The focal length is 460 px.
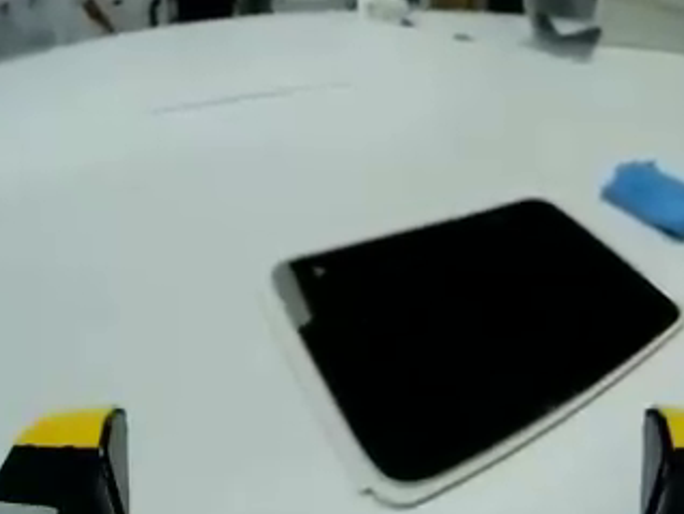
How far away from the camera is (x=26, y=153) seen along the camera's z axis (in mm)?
422

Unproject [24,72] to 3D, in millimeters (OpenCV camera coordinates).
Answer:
(-675, -362, 726)

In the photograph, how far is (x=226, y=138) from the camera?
0.440 metres

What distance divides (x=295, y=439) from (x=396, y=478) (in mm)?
49

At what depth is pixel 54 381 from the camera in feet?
0.676

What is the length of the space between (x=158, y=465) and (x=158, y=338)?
0.079 metres

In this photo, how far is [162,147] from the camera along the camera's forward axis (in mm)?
426

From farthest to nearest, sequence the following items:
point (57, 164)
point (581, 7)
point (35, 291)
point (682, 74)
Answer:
point (581, 7), point (682, 74), point (57, 164), point (35, 291)

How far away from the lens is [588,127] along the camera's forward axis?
19.85 inches

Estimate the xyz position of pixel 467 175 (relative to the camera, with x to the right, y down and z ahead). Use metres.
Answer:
(0.112, -0.072, 0.390)

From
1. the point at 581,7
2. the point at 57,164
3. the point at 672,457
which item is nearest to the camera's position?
the point at 672,457

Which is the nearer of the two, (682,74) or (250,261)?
(250,261)

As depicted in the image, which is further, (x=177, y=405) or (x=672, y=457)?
(x=177, y=405)

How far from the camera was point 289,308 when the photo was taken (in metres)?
0.253

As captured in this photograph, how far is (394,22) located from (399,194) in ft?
2.713

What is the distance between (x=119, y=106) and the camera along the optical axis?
0.526 meters

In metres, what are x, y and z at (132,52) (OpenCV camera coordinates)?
(-0.425, -0.392, 0.772)

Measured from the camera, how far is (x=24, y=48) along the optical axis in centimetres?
162.1

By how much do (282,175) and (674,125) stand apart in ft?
1.987

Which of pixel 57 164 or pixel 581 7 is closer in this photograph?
pixel 57 164

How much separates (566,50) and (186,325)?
104.9cm

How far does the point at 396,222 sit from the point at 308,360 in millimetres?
140

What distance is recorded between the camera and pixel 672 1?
3.377 feet
